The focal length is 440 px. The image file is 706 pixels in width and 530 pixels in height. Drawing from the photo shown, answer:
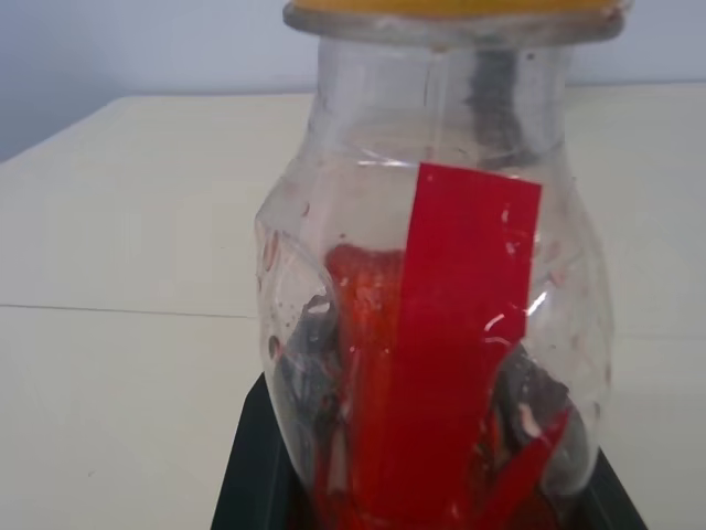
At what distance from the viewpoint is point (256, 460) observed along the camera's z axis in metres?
0.061

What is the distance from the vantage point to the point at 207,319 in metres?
0.225

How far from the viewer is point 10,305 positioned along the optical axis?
253 mm

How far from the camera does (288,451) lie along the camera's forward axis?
6.2 centimetres

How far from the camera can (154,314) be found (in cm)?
23.3

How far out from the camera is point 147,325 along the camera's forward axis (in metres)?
0.228

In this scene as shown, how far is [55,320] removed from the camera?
0.237 meters
